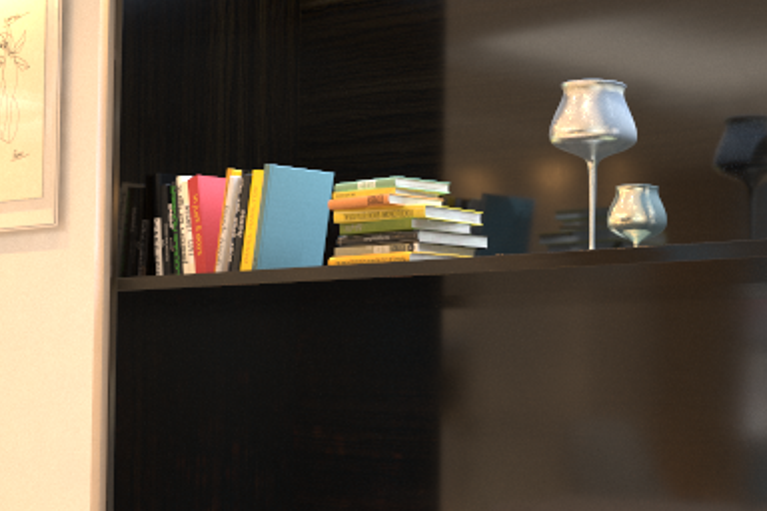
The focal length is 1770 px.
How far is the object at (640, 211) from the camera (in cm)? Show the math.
Edge pixels: (637, 183), (637, 246)
Actual span ~ 13.0 cm
Span in pixels = 246 - 183 = 63 px
Depth = focal length * actual span / span in pixels = 1770 * 13.0 / 63 = 365.2 cm
